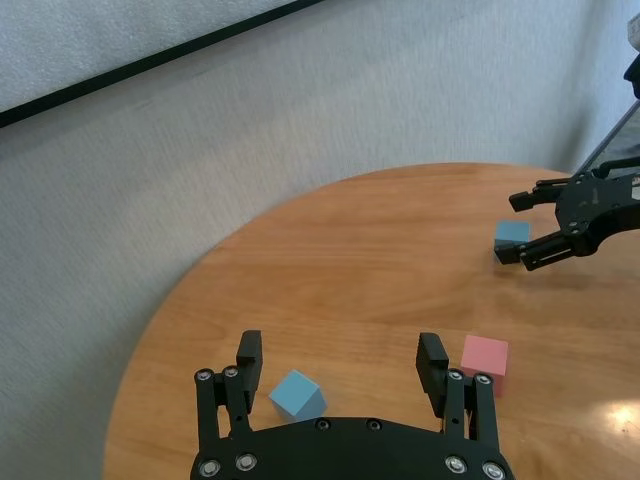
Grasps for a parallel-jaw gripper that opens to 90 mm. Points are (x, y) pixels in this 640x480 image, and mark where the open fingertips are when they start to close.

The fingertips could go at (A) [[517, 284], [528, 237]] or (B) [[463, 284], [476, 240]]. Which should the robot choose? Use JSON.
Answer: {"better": "A", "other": "misses"}

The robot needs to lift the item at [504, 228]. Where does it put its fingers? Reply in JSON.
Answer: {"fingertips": [[502, 214], [547, 272]]}

